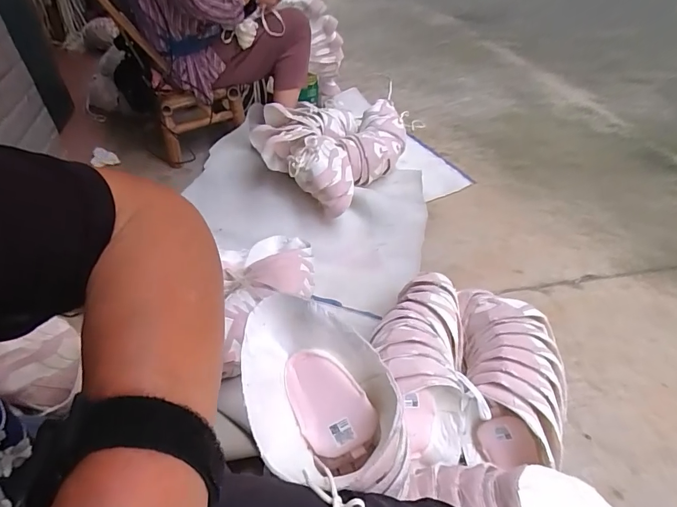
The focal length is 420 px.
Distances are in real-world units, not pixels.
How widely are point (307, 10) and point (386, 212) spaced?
69.7 cm

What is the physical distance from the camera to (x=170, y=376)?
16.8 cm

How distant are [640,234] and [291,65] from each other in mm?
1135

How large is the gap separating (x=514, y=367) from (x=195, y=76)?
3.717ft

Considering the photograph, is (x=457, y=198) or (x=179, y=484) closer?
(x=179, y=484)

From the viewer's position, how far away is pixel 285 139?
119.5cm

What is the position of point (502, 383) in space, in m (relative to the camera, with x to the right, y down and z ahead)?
(0.265, 0.213, 0.706)

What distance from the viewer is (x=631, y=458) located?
2.532 ft

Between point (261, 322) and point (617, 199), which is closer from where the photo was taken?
point (261, 322)

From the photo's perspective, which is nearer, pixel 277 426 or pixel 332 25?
pixel 277 426

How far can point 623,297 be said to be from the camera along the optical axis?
1053 mm

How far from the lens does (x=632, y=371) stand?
905 millimetres

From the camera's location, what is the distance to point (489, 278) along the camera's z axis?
3.551ft

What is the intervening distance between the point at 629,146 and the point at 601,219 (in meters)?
0.492

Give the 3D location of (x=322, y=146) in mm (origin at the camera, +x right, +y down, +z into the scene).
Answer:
(-48, -307, 1201)

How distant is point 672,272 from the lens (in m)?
1.125

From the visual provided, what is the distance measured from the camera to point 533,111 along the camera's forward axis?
6.036 feet

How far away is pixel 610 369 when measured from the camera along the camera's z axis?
0.906 meters

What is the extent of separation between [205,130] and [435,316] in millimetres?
1045

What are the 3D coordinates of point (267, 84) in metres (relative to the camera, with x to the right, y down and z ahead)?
(-0.284, -0.666, 1.625)

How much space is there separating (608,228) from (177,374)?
1.352 meters

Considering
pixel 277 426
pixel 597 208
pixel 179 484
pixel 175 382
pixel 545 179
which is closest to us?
pixel 179 484

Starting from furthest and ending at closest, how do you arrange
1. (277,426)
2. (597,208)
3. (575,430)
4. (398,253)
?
(597,208), (398,253), (575,430), (277,426)
